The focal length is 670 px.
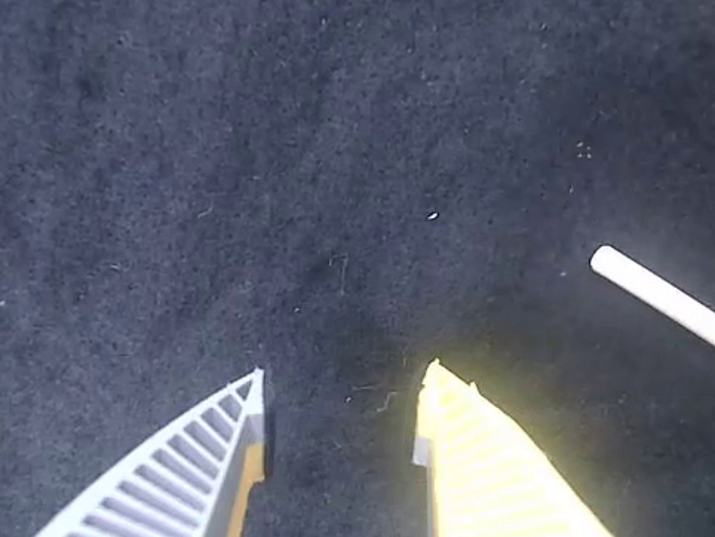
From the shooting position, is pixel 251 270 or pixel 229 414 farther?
pixel 251 270

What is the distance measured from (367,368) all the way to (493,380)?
28mm

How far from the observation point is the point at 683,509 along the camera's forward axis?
0.503 feet

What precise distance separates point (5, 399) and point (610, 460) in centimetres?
13.6

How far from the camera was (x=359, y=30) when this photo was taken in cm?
14.6

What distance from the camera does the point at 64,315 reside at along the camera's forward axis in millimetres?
148

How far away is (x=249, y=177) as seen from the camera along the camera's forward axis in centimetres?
14.7

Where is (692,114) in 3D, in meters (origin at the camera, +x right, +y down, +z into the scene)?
(0.071, -0.033, 0.148)

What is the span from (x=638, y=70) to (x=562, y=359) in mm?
64

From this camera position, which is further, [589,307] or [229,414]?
[589,307]

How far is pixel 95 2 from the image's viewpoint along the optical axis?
14.4 cm

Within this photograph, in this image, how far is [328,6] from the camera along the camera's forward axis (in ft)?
0.476

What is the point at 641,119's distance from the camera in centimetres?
14.8

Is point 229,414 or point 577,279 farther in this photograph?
point 577,279

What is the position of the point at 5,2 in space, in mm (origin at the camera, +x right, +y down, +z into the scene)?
(-75, -56, 144)

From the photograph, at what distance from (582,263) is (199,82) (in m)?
0.092

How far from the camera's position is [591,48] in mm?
147

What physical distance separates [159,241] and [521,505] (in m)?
0.094

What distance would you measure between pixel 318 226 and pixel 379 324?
25 mm

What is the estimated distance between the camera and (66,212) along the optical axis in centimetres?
14.7

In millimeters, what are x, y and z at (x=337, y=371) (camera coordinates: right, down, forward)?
(-4, 23, 150)
